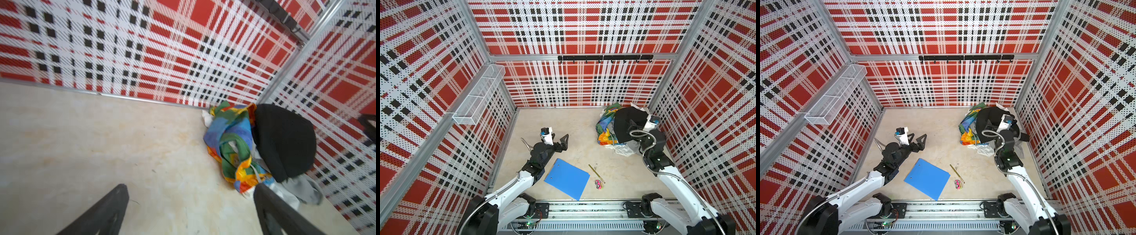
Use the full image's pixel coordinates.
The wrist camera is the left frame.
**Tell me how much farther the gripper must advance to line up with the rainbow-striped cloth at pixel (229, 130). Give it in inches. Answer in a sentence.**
The forward offset of the rainbow-striped cloth at pixel (229, 130) from the gripper's fingertips along the approach axis is 10.7 in.

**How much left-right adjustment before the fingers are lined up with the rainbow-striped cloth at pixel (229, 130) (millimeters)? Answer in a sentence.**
Centering the tool tip on the rainbow-striped cloth at pixel (229, 130) calls for a sideways translation of 120 mm to the right.

